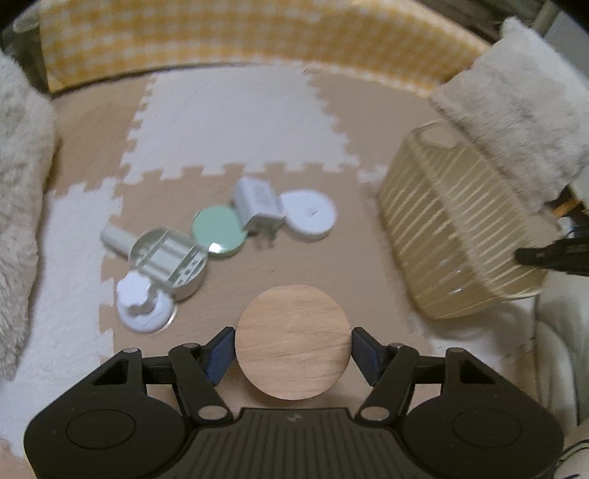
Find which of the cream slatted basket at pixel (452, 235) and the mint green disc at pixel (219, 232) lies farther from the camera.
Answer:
the mint green disc
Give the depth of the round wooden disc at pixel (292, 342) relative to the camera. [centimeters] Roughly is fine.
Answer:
about 14 centimeters
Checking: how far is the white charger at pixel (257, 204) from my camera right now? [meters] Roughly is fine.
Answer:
about 0.23 meters
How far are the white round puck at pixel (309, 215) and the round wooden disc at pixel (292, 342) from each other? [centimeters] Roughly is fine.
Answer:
about 15 centimeters
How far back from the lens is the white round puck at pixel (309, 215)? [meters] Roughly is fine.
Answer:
about 0.26 meters
